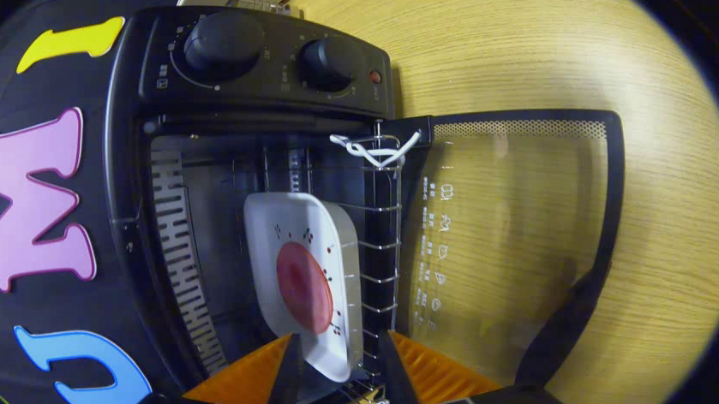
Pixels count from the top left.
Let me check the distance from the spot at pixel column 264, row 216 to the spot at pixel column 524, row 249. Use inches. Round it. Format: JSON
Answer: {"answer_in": 7}
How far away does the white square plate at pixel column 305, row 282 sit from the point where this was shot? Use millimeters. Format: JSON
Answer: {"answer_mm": 189}
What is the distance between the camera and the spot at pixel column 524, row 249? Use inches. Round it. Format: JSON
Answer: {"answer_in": 6}
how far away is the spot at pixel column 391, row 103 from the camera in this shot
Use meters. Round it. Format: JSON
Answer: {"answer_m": 0.17}
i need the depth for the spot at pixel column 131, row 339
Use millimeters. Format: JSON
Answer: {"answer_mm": 349}
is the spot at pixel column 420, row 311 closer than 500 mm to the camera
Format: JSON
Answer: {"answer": true}
